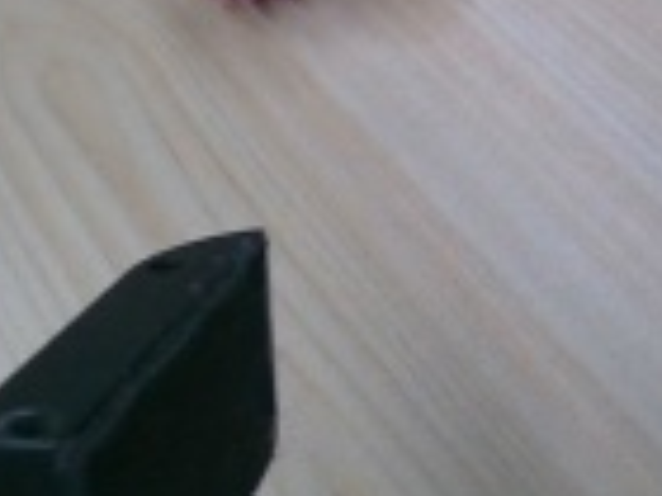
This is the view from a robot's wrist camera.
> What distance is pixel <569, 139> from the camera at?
Close to 171 mm.
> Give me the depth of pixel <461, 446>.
I'd estimate 151 mm.
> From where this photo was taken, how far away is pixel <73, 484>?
Depth: 67 mm.
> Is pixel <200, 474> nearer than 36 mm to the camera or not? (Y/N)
N.
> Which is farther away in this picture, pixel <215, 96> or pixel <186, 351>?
Pixel <215, 96> is the farther one.
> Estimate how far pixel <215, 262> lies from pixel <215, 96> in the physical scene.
Roughly 105 mm.
